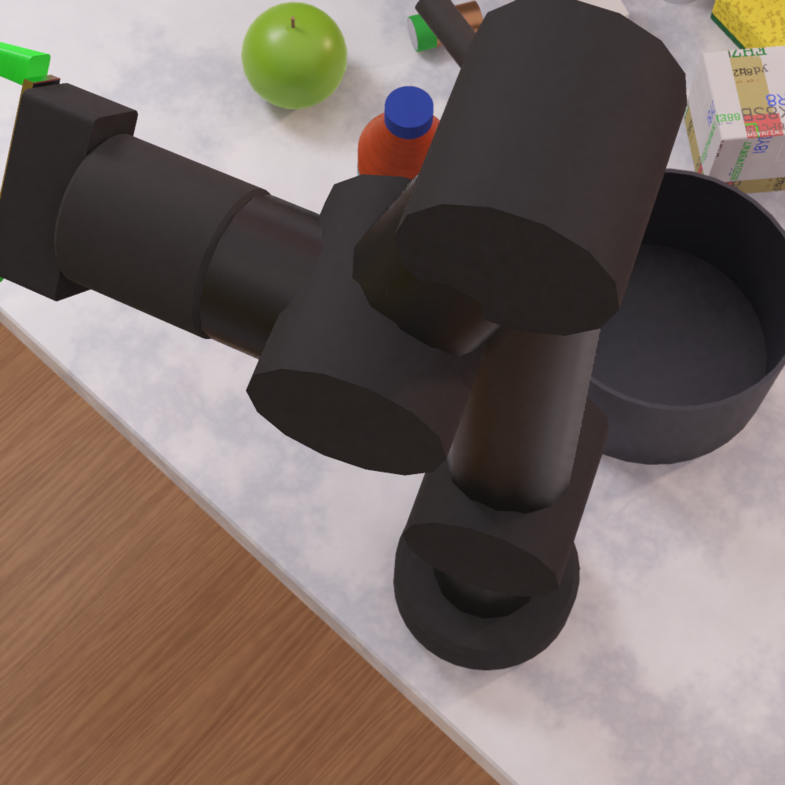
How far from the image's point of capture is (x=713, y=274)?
1221mm

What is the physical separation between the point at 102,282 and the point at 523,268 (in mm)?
208

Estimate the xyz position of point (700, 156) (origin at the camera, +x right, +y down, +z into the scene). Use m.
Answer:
(0.214, -0.163, 1.239)

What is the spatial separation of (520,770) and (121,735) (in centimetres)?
87.2

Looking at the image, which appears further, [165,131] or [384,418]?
[165,131]

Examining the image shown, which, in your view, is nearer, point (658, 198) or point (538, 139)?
point (538, 139)

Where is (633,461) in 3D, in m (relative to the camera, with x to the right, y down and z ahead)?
(0.157, 0.045, 1.166)

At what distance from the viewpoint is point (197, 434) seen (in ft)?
3.830

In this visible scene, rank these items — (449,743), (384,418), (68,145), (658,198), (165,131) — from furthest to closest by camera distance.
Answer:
(449,743) → (165,131) → (658,198) → (68,145) → (384,418)

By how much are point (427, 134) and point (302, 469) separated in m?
0.231

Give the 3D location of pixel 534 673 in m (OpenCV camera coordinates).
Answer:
(0.088, 0.174, 1.108)

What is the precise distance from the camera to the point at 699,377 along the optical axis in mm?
1189

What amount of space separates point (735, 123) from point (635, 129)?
0.559 m

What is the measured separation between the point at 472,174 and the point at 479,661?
0.513m

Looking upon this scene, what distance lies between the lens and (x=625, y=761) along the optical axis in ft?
3.567

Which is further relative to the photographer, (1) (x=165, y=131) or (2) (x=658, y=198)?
(1) (x=165, y=131)

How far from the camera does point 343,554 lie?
3.729ft

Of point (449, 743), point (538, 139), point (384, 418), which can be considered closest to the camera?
point (538, 139)

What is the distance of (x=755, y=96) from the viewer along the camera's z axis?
1.195m

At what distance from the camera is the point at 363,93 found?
1.278m

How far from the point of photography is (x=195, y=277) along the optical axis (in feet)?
2.433

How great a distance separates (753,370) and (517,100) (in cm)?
58.9

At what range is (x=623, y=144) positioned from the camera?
25.38 inches
